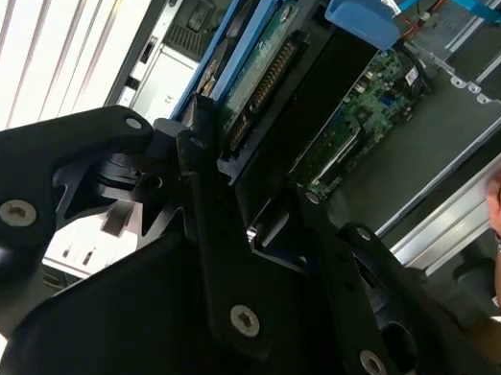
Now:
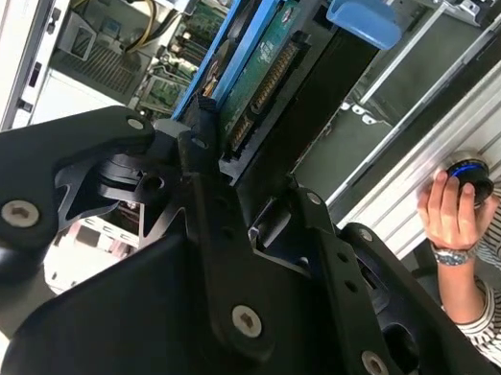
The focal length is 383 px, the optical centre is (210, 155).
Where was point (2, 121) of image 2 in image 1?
[107, 99]
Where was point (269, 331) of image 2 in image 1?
on the gripper
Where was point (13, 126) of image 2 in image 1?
[118, 104]
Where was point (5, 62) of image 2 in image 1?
[78, 45]
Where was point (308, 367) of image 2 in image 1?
on the gripper
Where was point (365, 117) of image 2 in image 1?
[480, 96]
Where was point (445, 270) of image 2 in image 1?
out of view
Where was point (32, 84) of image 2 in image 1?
[143, 60]
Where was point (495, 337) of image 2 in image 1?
out of view
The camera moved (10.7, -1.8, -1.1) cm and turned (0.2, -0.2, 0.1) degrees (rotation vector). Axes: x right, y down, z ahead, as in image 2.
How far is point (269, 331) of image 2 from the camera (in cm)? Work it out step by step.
Same point in image 1: it moves with the camera, so can't triangulate
Depth ≈ 6.4 cm
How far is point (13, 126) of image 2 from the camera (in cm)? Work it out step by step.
Same point in image 1: (118, 104)
Lens distortion: small
Corrected for the turn = (118, 104) rotated by (-0.2, 0.2, -0.1) degrees = (119, 106)
Disparity in x = 119 − 13 = 106 px
Pixels from centre = 119 − 210 = -91 px
Depth = (focal length × move right − pixels from centre × move ahead) ÷ disparity = (383 × 10.7 − (-91) × (-1.1)) ÷ 106 = (4098.1 − 100.1) ÷ 106 = 3998 ÷ 106 = 37.7 cm
